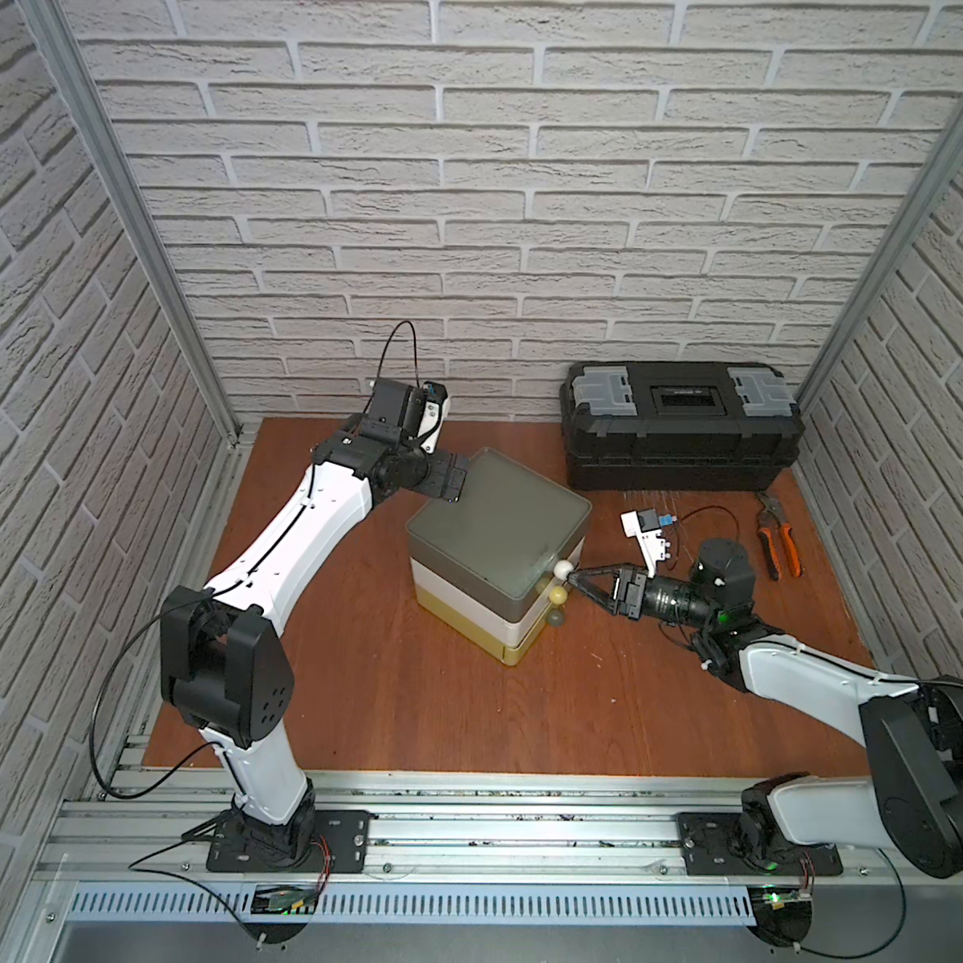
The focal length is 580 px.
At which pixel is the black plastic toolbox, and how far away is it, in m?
(721, 398), 1.043 m
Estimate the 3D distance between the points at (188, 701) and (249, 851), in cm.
38.9
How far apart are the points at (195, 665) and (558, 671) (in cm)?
56.7
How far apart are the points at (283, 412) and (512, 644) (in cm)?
72.3
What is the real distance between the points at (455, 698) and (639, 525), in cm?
38.5
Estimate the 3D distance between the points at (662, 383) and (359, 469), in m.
0.69
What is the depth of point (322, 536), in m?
0.54
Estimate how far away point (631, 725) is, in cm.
85.8
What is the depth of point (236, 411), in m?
1.24
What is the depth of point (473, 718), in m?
0.86
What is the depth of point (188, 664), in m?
0.47
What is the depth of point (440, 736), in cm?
84.5
